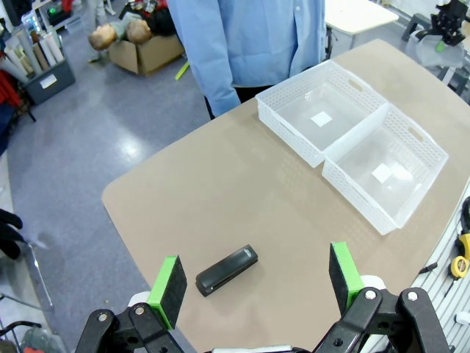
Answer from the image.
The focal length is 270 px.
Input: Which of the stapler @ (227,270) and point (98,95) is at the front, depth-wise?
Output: stapler @ (227,270)
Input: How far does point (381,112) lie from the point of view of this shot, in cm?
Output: 60
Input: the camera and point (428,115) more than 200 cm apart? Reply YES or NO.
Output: NO
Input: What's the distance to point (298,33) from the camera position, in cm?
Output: 67
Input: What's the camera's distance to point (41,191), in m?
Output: 1.60
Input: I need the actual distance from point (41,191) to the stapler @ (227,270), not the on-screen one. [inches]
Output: 72
